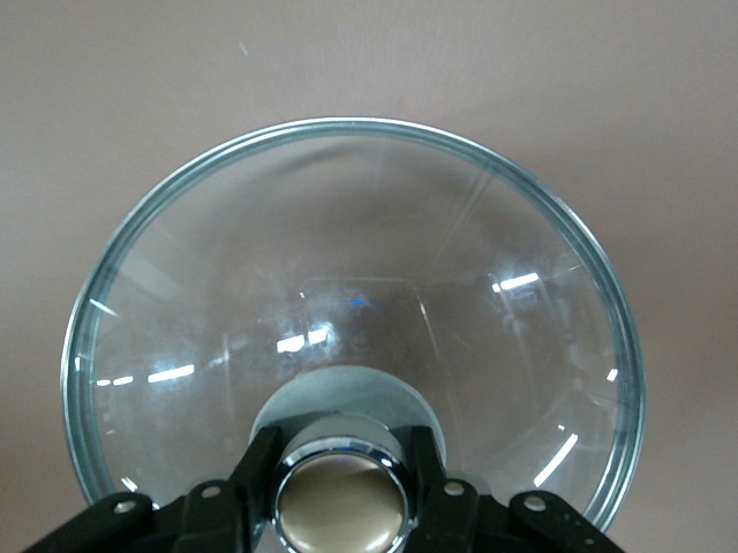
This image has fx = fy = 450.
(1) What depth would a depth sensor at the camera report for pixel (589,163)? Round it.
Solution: 0.24 m
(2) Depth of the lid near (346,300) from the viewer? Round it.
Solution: 0.24 m
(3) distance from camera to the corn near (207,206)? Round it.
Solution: This photo doesn't show any corn.
